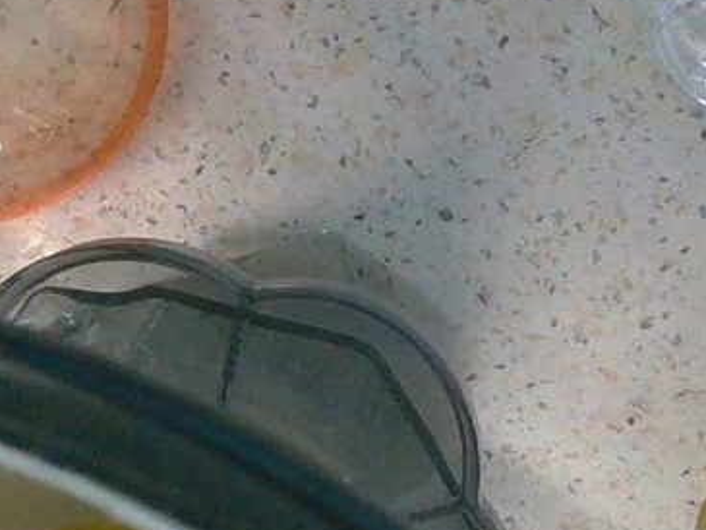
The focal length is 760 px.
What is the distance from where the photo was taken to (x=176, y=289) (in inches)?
4.38

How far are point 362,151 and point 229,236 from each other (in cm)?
4.2

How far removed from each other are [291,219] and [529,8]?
0.085 m

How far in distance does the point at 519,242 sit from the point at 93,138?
0.382ft

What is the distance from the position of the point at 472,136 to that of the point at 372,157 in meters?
0.027

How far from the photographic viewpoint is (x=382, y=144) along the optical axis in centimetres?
20.2

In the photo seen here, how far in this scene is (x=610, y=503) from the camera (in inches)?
8.14

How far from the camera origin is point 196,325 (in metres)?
0.110

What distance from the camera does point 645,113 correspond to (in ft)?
0.644

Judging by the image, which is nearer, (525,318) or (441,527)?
(441,527)

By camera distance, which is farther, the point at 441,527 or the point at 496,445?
the point at 496,445

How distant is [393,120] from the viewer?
20.1 cm

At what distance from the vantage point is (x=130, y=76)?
0.205 meters

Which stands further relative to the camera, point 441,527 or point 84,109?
point 84,109

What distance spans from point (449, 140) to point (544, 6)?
43 millimetres

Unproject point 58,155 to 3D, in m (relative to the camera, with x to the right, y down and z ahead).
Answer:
(-0.077, -0.029, 0.208)

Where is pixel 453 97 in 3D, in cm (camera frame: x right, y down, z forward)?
(2.7, -4.5, 20.0)

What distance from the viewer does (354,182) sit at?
0.204m

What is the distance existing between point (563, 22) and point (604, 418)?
109 millimetres

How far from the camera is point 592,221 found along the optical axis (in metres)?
0.200

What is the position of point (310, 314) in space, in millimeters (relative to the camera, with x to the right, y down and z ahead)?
(-6, 7, 110)
